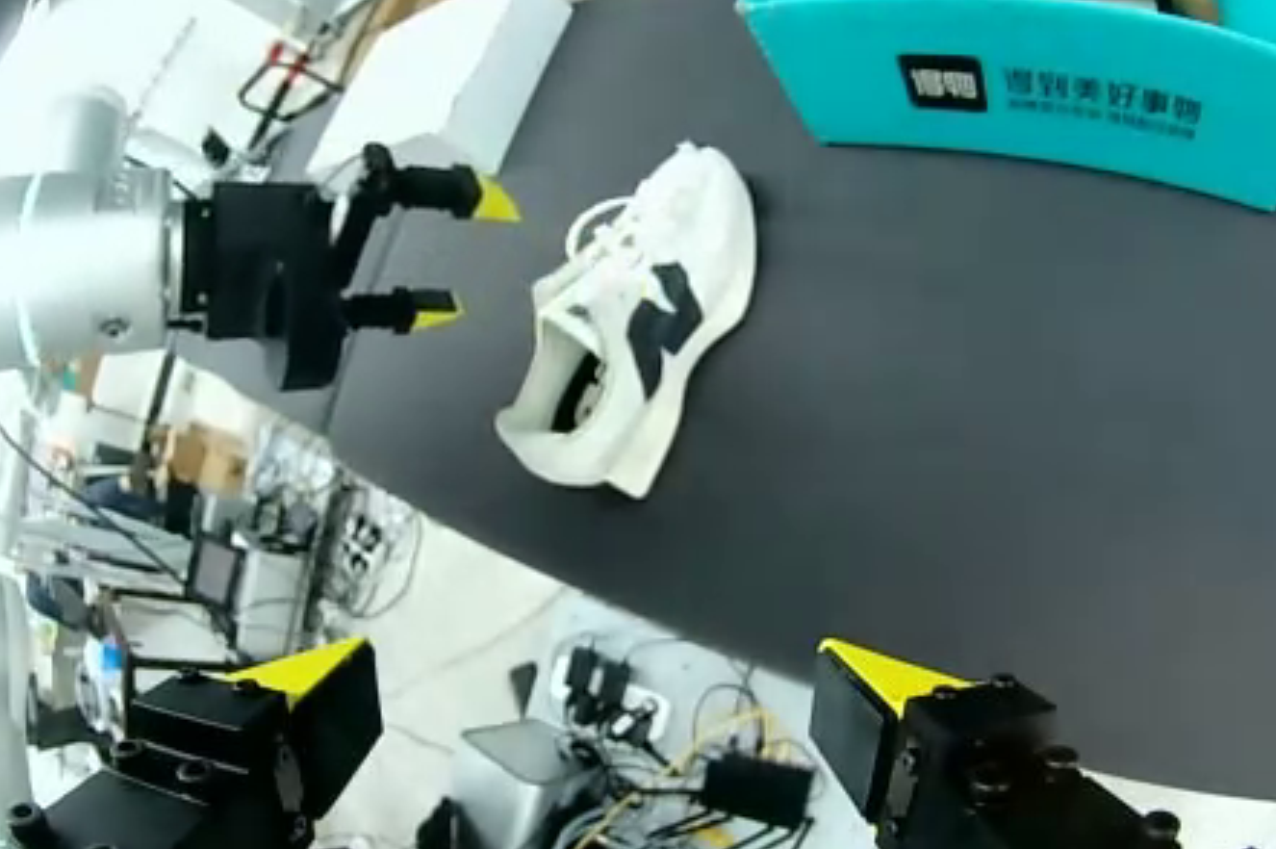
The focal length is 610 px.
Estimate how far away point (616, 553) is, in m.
0.473
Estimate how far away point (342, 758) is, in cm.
9.4
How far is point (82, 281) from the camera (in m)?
0.193
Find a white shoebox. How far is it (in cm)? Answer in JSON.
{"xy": [443, 88], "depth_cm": 63.3}
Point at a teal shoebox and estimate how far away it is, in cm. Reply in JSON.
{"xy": [957, 93], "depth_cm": 31.2}
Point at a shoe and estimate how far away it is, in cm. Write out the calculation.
Location: (656, 281)
Edge pixels: (556, 275), (701, 353)
Apparent size = sqrt((701 - 556)^2 + (353 - 275)^2) = 165 px
Physical size: about 12.1 cm
Distance = focal length * physical size / apparent size = 610 * 12.1 / 165 = 44.7 cm
